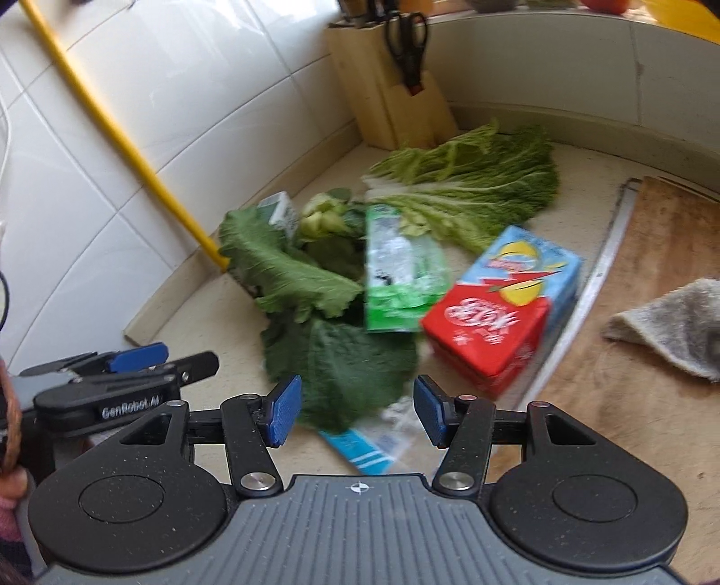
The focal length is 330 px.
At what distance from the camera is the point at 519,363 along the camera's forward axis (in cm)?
18.7

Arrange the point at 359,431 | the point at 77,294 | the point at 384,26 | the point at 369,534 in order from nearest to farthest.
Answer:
the point at 369,534, the point at 359,431, the point at 384,26, the point at 77,294

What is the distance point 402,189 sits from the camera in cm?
37.0

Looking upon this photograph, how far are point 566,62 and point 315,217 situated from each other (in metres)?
0.328

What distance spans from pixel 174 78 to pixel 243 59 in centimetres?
10.4

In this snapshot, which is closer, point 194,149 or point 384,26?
point 384,26

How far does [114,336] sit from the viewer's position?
418 millimetres

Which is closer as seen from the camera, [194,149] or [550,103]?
[550,103]

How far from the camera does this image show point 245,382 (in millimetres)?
294

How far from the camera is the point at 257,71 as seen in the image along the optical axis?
384 mm

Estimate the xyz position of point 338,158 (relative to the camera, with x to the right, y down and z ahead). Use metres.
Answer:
(-0.042, -0.247, 0.519)

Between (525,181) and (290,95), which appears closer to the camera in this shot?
(525,181)

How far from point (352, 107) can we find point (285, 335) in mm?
372

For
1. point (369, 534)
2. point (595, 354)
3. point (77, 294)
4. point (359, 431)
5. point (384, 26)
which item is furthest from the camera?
point (77, 294)

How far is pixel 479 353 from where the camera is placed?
7.02 inches

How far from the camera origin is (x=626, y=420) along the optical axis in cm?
12.9

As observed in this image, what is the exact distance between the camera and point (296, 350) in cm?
26.2

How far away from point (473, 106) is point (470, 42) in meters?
0.095

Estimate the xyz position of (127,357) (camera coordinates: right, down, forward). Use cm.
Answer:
(-18.6, 3.9, 21.5)

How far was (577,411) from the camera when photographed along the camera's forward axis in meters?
0.147

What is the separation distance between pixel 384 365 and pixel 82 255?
441mm

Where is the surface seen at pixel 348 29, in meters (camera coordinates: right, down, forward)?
(-0.018, -0.327, 0.294)
